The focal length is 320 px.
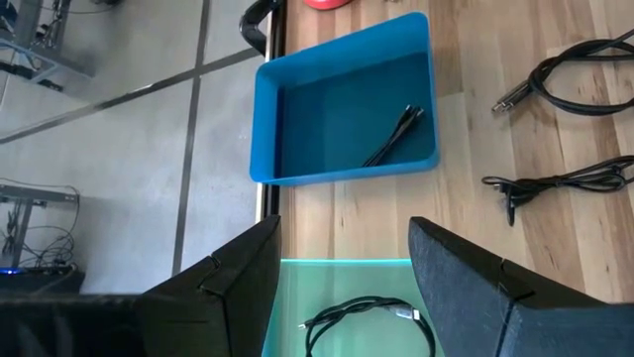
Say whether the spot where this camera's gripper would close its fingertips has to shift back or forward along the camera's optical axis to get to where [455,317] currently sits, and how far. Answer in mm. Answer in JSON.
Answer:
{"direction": "back", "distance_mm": 31}

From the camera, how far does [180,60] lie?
239.9cm

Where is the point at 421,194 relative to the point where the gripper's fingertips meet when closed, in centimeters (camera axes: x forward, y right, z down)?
(28.8, 11.7, -0.3)

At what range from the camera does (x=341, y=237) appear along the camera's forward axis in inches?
17.24

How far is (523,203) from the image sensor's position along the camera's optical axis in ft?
1.117

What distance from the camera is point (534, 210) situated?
13.22 inches

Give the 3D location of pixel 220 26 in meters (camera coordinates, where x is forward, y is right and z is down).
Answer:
(2.250, -0.698, -1.098)

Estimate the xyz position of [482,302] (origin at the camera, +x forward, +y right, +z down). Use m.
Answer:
(0.067, 0.035, 0.026)

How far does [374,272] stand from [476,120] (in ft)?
0.733

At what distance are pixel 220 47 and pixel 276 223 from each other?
7.837ft

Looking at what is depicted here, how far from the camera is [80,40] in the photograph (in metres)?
3.326

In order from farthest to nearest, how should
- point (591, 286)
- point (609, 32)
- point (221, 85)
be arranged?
point (221, 85) → point (609, 32) → point (591, 286)

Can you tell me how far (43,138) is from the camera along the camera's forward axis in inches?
129.58

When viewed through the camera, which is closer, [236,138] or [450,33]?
[450,33]

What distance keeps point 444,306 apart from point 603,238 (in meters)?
0.326

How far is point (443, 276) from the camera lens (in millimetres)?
83

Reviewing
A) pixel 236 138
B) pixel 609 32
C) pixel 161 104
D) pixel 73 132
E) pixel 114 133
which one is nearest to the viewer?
pixel 609 32

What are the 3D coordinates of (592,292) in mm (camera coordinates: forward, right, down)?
(299, 258, 104)

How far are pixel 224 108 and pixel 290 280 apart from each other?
175.6 centimetres

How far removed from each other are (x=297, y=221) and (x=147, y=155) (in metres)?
2.237

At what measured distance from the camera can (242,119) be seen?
190.2 centimetres

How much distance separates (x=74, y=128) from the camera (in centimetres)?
299.8

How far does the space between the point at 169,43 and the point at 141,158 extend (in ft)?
3.121

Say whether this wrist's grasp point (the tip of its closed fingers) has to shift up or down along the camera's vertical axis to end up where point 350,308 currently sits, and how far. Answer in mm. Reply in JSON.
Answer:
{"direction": "down", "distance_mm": 138}

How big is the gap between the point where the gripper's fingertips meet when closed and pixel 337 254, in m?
0.336

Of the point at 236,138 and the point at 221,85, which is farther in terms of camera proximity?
the point at 221,85

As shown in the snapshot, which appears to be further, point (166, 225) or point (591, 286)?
point (166, 225)
